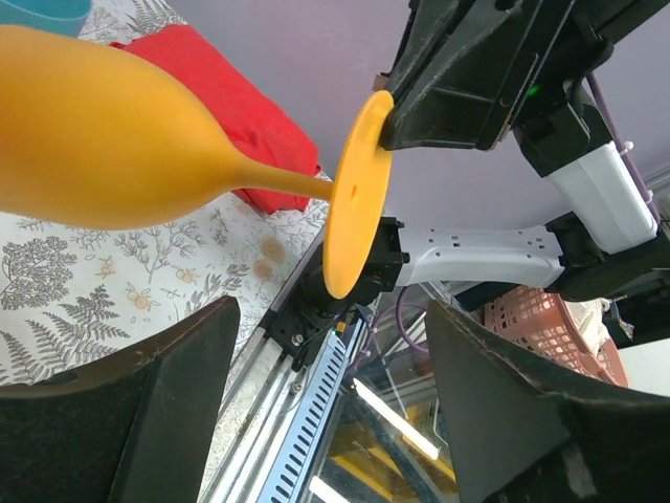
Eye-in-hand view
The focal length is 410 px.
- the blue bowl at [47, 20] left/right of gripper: left
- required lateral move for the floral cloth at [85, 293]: left
